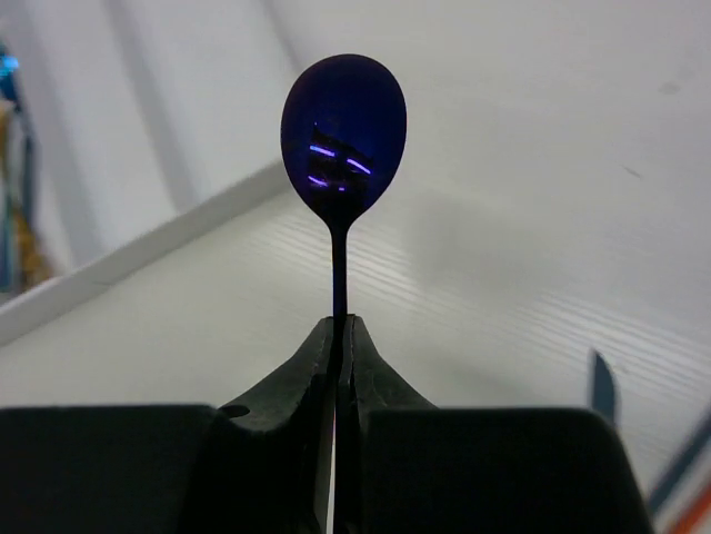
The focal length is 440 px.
**Question:** How far from point (599,117) is point (556,294)? I need it in inches.
**Answer:** 4.1

**Question:** Tell me the distance between the camera and point (324,136). I need it in inches.
**Answer:** 5.0

**Question:** Camera distance of point (622,279)? I need it in inches.
**Answer:** 9.1

